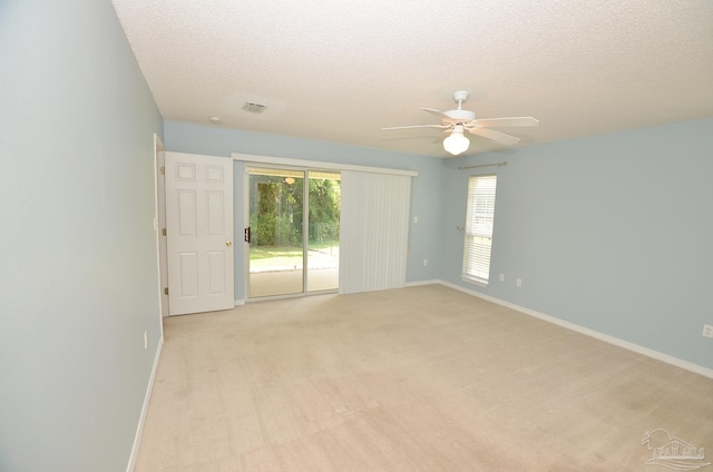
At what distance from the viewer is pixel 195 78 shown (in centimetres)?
250

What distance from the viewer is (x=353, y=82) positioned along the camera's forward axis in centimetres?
248

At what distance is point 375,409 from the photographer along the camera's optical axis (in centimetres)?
228

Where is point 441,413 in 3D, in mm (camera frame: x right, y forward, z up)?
(625, 2260, -1303)

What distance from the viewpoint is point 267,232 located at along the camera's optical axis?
4758mm

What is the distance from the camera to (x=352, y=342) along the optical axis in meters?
3.39

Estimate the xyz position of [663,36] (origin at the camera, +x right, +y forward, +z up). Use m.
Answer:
(1.67, 1.68, 1.09)

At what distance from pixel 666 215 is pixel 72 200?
4.78 meters

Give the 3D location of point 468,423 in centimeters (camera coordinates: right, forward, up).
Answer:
(79, 217, -132)

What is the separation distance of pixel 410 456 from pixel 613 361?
271 cm

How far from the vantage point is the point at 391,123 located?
11.7 feet

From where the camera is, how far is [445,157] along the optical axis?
589 centimetres

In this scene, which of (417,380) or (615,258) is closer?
(417,380)

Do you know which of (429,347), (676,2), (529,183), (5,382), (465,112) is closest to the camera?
(5,382)

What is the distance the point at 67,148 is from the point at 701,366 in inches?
199

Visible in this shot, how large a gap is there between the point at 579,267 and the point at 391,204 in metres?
2.87

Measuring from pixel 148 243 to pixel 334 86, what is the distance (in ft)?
6.65

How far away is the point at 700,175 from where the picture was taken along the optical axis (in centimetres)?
302

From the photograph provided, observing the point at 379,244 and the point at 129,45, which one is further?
the point at 379,244

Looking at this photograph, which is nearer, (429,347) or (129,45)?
(129,45)

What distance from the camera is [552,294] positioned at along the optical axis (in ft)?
14.1

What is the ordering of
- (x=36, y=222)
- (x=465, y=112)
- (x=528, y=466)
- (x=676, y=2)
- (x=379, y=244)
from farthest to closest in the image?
1. (x=379, y=244)
2. (x=465, y=112)
3. (x=528, y=466)
4. (x=676, y=2)
5. (x=36, y=222)

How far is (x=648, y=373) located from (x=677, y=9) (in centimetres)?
314
